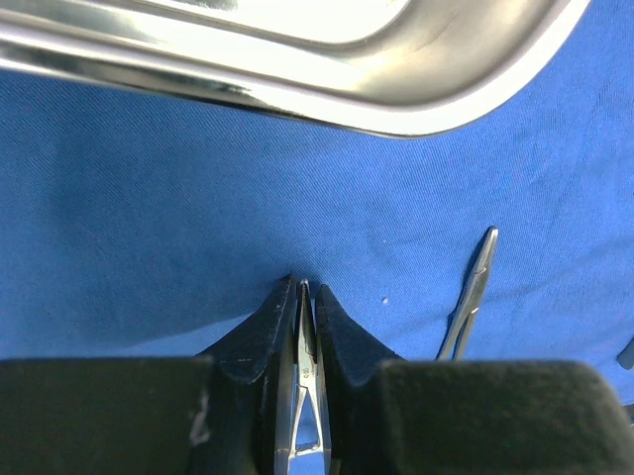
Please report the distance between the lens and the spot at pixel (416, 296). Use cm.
16.3 centimeters

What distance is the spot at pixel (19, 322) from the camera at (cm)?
12.1 centimeters

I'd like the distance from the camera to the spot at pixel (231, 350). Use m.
0.081 meters

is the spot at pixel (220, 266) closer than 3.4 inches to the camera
no

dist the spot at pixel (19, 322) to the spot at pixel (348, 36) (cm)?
12.9 centimeters

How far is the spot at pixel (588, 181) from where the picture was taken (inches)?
5.9 inches

